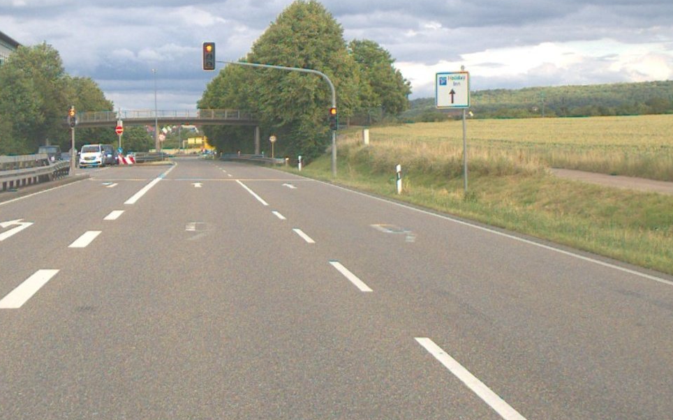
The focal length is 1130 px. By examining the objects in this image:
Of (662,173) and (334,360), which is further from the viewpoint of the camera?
(662,173)

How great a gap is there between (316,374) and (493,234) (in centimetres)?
1278

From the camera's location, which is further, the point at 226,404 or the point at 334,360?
the point at 334,360

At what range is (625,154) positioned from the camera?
4123 cm

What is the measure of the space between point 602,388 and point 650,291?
5.22 meters

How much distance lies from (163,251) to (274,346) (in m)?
7.49

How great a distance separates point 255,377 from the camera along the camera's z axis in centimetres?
746

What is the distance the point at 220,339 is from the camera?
8.82 metres

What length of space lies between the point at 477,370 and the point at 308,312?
2643mm

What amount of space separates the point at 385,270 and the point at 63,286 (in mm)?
4143

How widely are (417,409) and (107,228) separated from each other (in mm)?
14220

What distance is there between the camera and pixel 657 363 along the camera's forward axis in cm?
826

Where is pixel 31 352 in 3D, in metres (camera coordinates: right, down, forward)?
(-2.23, 1.00, 8.12)

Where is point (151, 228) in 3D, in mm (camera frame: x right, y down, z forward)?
(-3339, 325, 20271)

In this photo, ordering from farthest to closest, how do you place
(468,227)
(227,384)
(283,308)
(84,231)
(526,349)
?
(468,227) → (84,231) → (283,308) → (526,349) → (227,384)

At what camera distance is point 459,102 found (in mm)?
32749

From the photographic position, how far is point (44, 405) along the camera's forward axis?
6.56 metres

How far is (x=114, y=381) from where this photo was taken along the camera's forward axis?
23.7 feet

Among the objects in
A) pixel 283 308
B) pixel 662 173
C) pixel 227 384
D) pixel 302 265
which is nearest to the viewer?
pixel 227 384

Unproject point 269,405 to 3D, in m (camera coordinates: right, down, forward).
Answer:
(-0.40, 1.10, 6.73)

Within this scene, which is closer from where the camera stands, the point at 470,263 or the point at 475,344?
the point at 475,344

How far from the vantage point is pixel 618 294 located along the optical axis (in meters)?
12.1

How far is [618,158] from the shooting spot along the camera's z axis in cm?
4036
